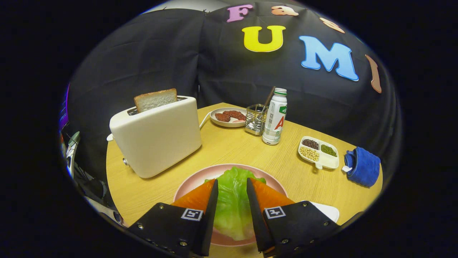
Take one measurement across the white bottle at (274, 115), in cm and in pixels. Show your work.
Physical size ≈ 5.9 cm
Edge pixels: (266, 114), (285, 118)
Size in the image = √((285 - 266)² + (118 - 114)²) = 19 px
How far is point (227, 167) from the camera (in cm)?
25.3
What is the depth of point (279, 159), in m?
0.320
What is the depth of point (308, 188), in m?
0.211
